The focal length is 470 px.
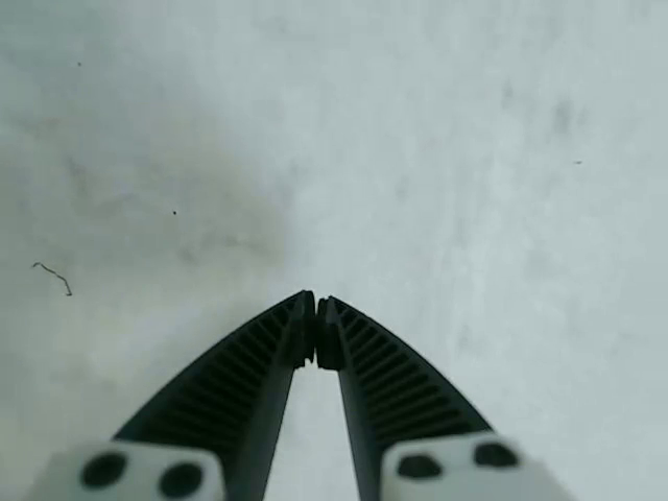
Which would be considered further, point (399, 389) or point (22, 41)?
point (22, 41)

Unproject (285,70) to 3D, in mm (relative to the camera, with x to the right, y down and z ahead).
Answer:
(-17, -54, 140)

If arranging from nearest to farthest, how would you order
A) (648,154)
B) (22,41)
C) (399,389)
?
1. (399,389)
2. (22,41)
3. (648,154)

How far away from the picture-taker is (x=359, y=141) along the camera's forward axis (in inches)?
5.72

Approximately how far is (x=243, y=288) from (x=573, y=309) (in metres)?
0.110

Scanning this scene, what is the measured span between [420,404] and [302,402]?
0.255 ft

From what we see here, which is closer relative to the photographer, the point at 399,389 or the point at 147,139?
the point at 399,389

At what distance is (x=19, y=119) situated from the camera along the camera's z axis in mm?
136

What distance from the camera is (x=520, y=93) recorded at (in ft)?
0.482

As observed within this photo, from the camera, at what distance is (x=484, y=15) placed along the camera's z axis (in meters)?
0.142

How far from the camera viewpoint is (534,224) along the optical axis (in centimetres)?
15.4

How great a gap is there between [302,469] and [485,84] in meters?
0.141

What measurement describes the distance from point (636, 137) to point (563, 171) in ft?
0.086

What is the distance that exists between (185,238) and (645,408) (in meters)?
0.170

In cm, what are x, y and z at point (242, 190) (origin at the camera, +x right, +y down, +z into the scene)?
(-3.1, -1.9, 14.5)

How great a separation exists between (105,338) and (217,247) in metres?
0.046

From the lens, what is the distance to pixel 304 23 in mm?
138

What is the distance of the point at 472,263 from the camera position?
0.507ft

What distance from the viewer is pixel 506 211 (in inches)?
6.00

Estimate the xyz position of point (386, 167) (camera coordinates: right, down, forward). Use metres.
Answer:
(0.013, -0.026, 0.147)

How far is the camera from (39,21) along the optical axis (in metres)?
0.132

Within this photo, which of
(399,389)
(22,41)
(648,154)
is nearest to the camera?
(399,389)
